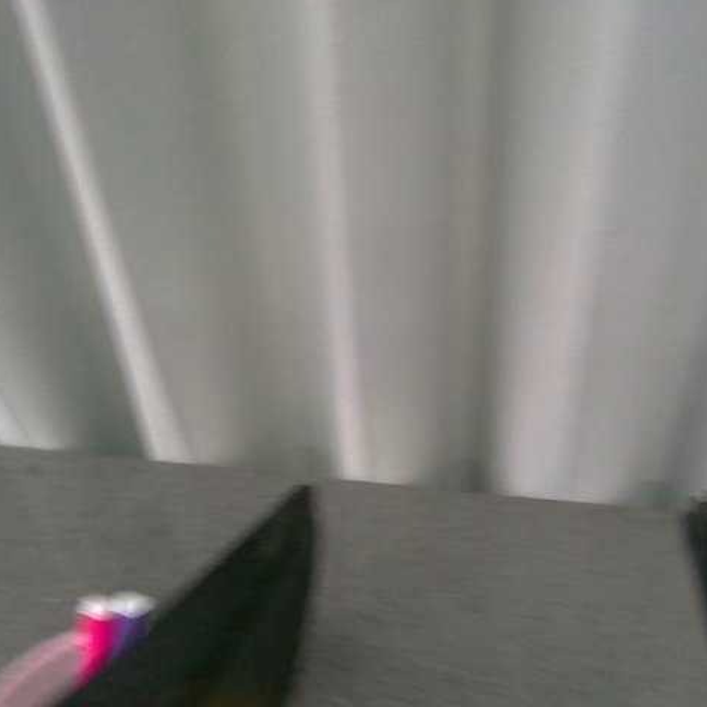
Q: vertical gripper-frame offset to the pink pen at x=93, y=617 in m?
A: down: 0.176 m
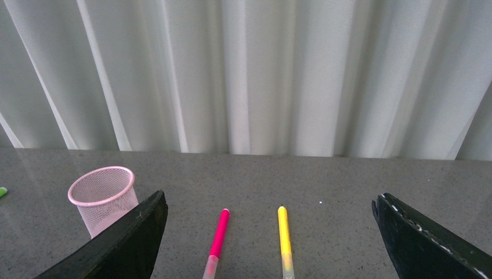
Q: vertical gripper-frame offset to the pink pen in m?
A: down: 0.262 m
